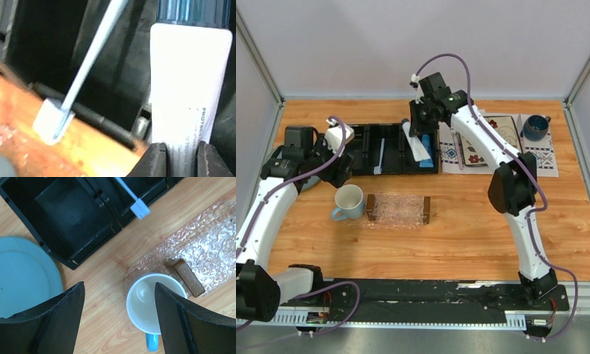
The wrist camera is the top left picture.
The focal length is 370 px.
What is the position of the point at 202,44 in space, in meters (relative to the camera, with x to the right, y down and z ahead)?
(0.029, -0.015, 0.125)

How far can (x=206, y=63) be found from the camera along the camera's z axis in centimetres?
12.6

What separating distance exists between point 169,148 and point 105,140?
0.681ft

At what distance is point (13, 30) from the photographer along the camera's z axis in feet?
0.854

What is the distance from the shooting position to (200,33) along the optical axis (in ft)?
0.411

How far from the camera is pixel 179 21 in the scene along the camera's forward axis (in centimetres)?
12.8

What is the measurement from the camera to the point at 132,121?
288mm

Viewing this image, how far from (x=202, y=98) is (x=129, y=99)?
0.605ft

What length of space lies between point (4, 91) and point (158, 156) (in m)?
0.289

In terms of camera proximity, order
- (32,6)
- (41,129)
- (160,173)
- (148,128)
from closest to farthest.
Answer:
(160,173), (148,128), (32,6), (41,129)

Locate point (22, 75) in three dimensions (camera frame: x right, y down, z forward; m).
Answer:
(-0.068, -0.009, 0.287)

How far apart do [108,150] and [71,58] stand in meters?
0.086

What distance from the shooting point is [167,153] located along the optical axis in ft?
0.430

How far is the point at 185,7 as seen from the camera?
12.6 cm

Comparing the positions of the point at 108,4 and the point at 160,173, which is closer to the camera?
the point at 160,173

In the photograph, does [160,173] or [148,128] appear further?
[148,128]

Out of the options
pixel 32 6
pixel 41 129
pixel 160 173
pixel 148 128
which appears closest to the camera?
pixel 160 173

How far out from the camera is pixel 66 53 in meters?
0.319

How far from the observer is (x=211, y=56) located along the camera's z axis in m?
0.126

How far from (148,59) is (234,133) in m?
0.089

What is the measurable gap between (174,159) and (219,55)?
0.132 ft

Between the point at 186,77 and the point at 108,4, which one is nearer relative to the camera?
the point at 186,77

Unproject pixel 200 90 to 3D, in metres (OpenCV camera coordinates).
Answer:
(0.029, 0.001, 0.127)
